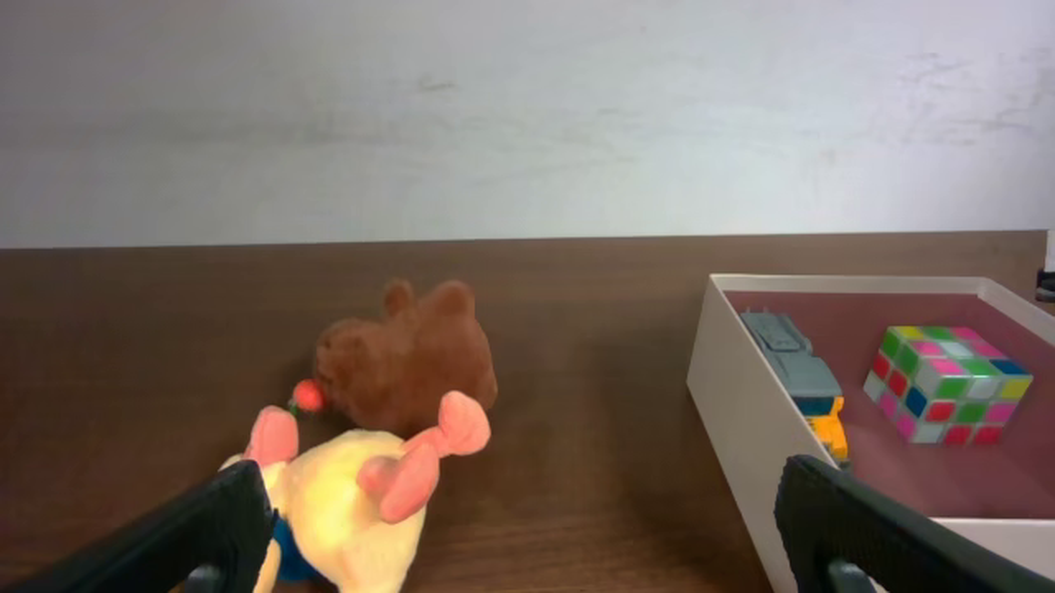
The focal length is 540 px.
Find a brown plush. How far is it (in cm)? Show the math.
Pixel: (401, 359)
Endpoints: (320, 388), (481, 329)
Apparent span = sqrt((481 - 320)^2 + (388 - 329)^2) = 171 px
Physical span ≈ 11.1 cm
Depth = focal length * physical span / apparent span = 540 * 11.1 / 171 = 35.1 cm
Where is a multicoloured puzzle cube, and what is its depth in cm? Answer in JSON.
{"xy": [947, 386], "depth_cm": 32.2}
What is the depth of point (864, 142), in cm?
61.5
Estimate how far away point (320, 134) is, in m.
0.551
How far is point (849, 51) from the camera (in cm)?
56.5
